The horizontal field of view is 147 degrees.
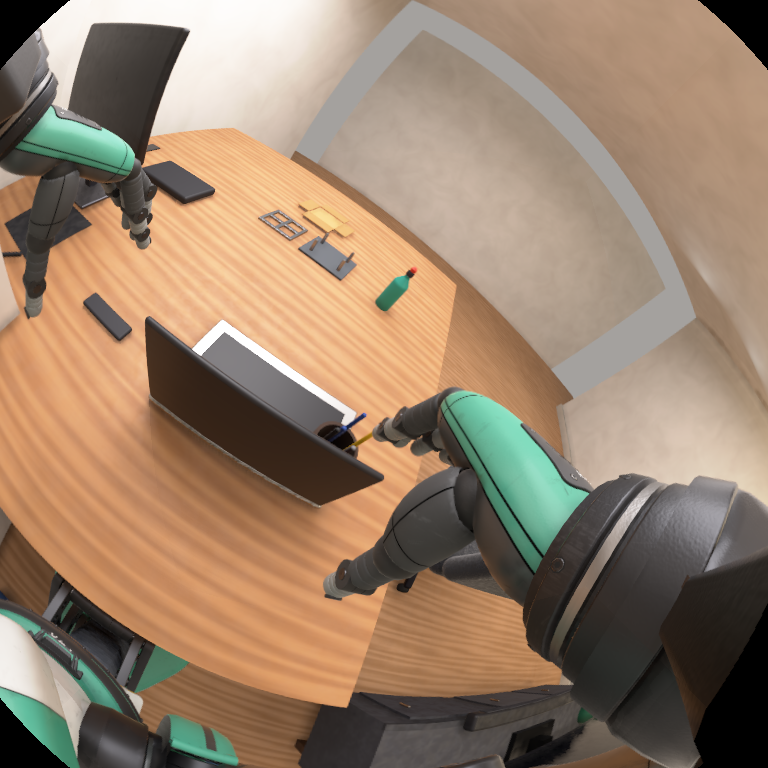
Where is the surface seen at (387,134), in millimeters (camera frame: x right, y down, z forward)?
(49, -3524, 3195)

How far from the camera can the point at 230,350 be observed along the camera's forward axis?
0.671 meters

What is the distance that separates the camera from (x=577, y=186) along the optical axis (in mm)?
2906

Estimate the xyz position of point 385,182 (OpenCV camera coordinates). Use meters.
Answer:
(0.022, -2.967, 3.717)

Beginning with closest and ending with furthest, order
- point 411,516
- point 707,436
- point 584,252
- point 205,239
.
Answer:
point 411,516, point 205,239, point 707,436, point 584,252

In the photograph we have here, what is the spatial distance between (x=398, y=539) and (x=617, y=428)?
4.208m

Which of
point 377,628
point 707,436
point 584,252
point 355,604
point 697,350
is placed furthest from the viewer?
point 584,252

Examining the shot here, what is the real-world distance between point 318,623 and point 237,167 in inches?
73.29

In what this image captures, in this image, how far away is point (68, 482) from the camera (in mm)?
315

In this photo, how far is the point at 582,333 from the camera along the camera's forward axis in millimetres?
4350

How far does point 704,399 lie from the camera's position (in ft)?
6.485

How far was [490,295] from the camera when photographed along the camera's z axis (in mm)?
4487

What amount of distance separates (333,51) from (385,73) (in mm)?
1636

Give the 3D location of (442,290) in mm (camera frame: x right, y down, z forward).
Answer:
(342, -547, 1671)

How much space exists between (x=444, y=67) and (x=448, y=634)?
19.022ft

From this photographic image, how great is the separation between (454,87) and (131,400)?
4684mm

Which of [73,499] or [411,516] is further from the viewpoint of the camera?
[73,499]

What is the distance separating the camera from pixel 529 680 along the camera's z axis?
4.449 ft

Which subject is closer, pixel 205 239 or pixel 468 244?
pixel 205 239

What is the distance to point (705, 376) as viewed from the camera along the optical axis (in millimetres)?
2058

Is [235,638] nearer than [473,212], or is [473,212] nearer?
[235,638]

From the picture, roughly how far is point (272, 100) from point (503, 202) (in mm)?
3225

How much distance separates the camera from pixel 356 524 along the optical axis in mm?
667
